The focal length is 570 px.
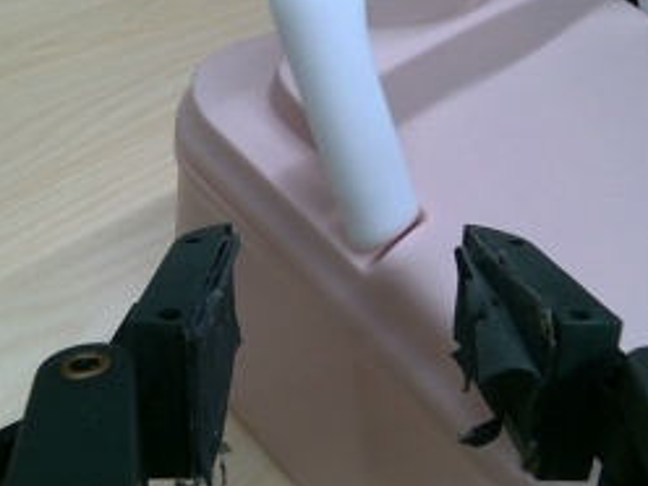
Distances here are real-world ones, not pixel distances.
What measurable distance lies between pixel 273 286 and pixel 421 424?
0.058 metres

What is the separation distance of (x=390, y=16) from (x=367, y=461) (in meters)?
0.154

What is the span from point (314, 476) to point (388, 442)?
0.207ft

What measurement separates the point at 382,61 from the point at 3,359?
0.657ft

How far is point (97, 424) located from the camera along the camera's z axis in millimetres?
59

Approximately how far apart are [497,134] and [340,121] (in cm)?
7.4

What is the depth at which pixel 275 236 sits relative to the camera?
159 millimetres

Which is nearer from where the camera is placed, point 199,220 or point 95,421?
point 95,421

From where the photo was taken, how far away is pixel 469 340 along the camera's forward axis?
0.096 m

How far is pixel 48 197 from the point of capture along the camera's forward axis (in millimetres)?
296

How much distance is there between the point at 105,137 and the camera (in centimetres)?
33.1

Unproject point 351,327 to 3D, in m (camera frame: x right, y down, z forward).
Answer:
(0.007, 0.023, 0.154)

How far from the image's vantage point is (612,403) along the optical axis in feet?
0.241

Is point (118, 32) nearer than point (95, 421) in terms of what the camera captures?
No

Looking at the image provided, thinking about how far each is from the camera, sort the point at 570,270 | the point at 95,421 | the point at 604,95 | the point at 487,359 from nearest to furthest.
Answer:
the point at 95,421 → the point at 487,359 → the point at 570,270 → the point at 604,95

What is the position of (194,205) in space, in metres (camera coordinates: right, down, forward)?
(-0.043, -0.012, 0.186)

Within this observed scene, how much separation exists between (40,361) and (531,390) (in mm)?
227

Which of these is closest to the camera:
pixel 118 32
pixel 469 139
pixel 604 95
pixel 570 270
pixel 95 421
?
pixel 95 421

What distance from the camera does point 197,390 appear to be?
7.5 cm

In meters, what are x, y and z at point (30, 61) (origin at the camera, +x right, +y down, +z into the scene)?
(-0.188, -0.116, 0.353)

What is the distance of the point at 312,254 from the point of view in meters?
0.154

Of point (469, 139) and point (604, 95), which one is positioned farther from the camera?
point (604, 95)

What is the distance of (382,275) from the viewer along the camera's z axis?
0.477ft
